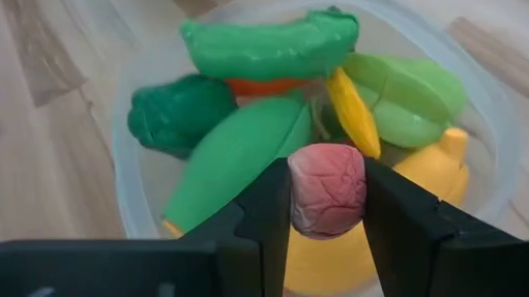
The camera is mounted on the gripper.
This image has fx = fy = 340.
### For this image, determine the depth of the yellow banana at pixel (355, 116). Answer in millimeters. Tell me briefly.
The distance from the camera to the yellow banana at pixel (355, 116) is 152 millimeters.

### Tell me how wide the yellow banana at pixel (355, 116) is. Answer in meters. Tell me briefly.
The real width of the yellow banana at pixel (355, 116) is roughly 0.013 meters.

